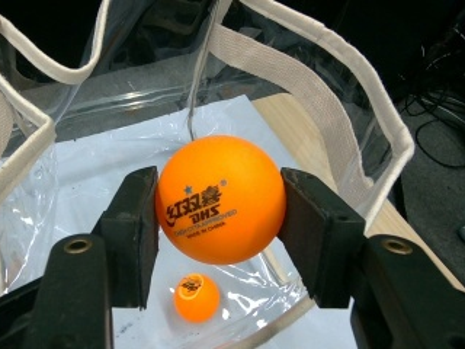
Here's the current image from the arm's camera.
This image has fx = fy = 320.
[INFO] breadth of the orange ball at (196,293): 3.7 centimeters.
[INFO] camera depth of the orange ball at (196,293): 26.2 centimeters.
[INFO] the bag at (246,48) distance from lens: 24.6 centimeters.
